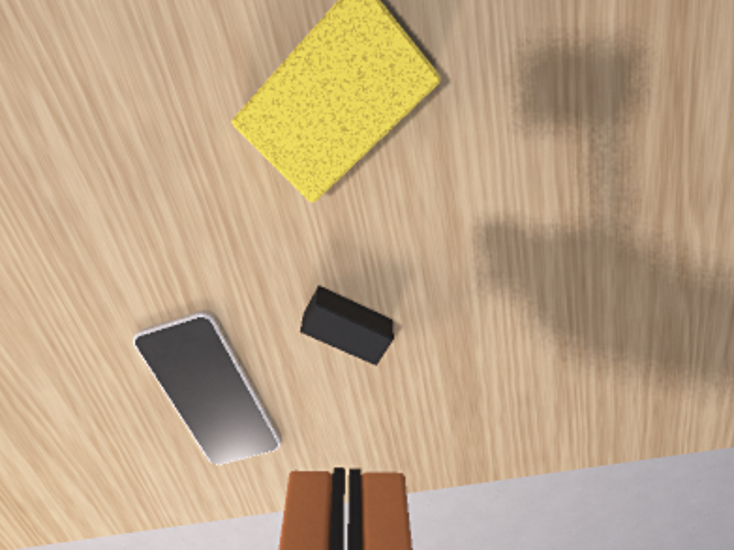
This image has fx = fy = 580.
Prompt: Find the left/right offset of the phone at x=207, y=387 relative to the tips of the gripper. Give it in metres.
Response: My estimate is 0.117 m to the left.

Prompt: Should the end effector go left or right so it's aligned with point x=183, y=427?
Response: That's left.

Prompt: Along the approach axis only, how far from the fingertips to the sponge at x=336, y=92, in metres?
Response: Around 0.268 m forward.

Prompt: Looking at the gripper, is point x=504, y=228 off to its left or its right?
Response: Hmm, right.

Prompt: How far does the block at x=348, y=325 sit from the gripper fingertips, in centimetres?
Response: It measures 29.9 cm.

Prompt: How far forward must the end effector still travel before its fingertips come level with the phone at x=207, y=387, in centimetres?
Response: Approximately 30.4 cm.

